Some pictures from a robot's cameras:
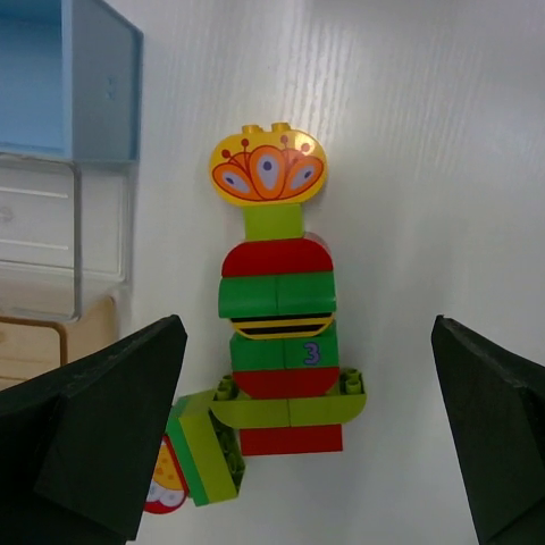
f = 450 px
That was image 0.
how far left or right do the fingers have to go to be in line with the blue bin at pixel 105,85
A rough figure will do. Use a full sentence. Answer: With respect to the gripper tips, the lateral displacement of the blue bin at pixel 105,85 is 102 mm to the left.
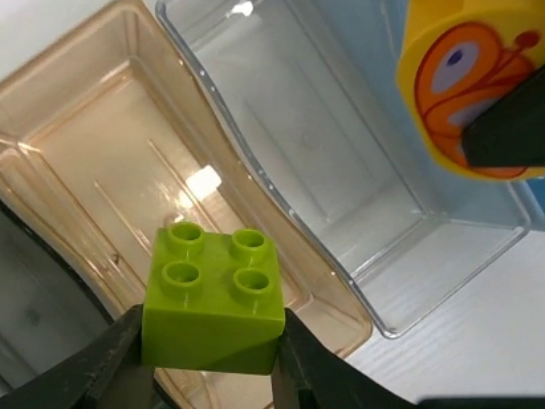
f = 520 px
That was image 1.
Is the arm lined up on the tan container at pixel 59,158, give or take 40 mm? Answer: no
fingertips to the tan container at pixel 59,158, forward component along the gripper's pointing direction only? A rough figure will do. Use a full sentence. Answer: Projected onto the approach axis, the distance from the fingertips to the tan container at pixel 59,158 comes to 109 mm.
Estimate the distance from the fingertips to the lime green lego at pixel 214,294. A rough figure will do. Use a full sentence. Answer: The lime green lego at pixel 214,294 is located 33 mm from the end effector's fingertips.
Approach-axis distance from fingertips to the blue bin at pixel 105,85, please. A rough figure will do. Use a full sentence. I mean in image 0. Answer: The forward distance from the fingertips along the approach axis to the blue bin at pixel 105,85 is 130 mm.
